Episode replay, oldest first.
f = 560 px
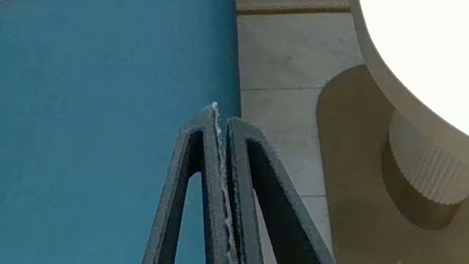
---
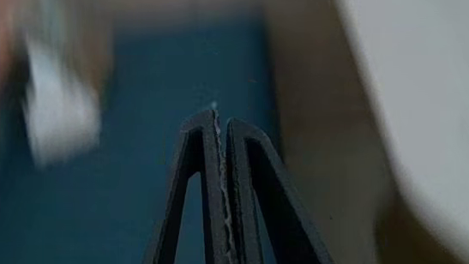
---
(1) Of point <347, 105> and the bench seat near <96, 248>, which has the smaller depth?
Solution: the bench seat near <96, 248>
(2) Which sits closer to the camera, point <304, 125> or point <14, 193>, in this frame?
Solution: point <14, 193>
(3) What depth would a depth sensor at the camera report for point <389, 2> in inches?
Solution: 26.4 in
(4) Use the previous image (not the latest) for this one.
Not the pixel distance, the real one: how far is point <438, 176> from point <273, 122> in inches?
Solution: 19.8 in
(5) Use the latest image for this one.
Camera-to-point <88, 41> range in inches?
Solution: 46.9 in
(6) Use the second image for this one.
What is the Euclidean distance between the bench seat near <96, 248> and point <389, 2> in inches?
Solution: 20.7 in
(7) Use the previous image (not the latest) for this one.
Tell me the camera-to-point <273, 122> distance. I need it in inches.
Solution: 59.0 in
